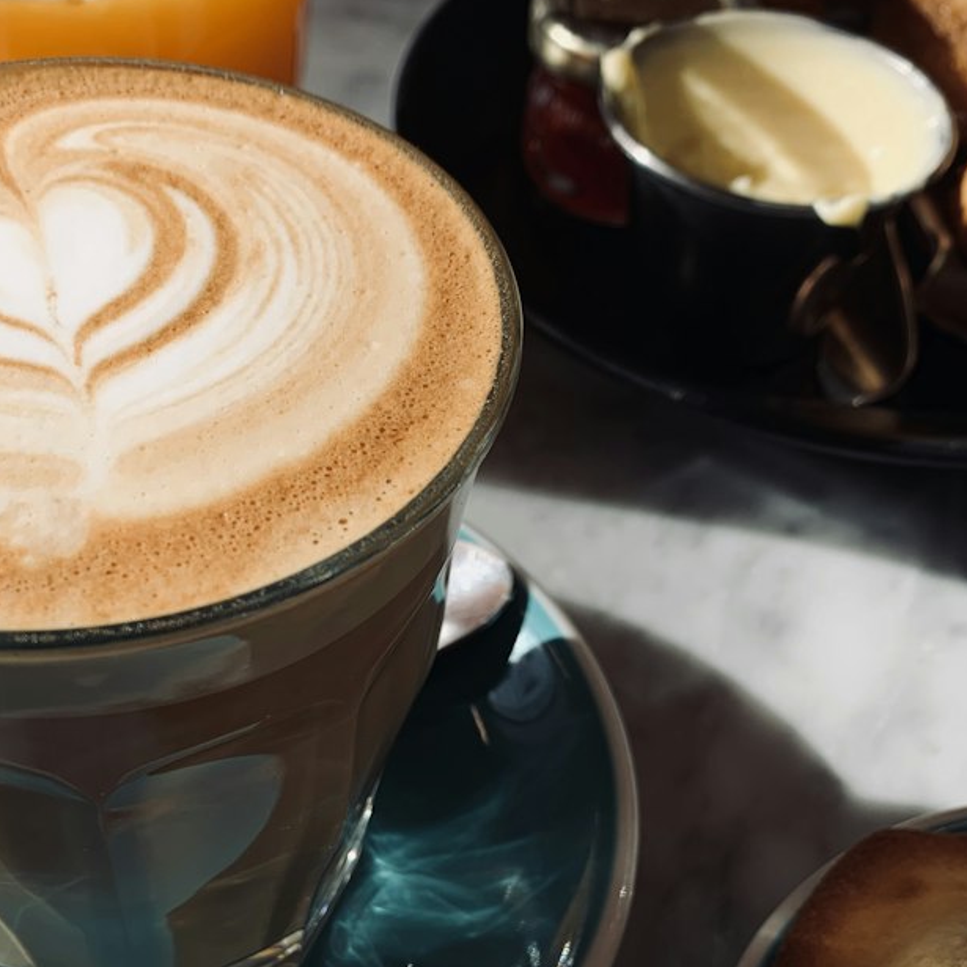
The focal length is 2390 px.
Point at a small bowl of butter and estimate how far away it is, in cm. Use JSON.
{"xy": [763, 164], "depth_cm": 38.7}
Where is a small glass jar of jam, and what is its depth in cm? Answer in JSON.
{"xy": [577, 54], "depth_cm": 39.3}
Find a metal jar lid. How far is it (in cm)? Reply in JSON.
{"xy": [617, 3], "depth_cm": 41.0}
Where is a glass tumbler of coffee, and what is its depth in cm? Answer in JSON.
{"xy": [77, 488], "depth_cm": 25.6}
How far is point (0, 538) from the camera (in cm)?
25.2
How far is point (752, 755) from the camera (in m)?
0.340
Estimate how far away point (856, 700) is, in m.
0.349
